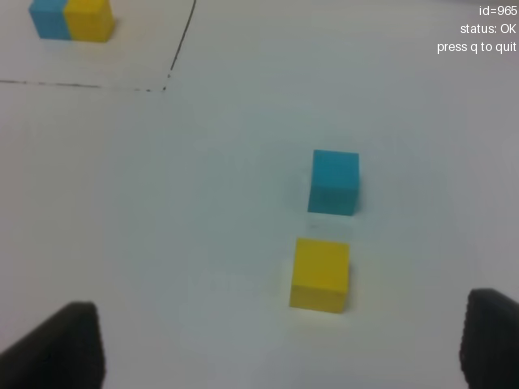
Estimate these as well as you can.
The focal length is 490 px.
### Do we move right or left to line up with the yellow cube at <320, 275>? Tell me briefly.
The yellow cube at <320, 275> lies to the gripper's right.

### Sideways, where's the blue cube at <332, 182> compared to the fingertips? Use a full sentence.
Taken left-right from the claw, the blue cube at <332, 182> is located 6 cm to the right.

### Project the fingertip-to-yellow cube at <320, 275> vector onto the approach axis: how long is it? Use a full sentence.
Counting only the direction the gripper points, the yellow cube at <320, 275> is ahead of the jaw tips by 20 cm.

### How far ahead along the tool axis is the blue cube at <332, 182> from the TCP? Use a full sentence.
Along the tool axis, the blue cube at <332, 182> sits beyond the tool tip by 28 cm.

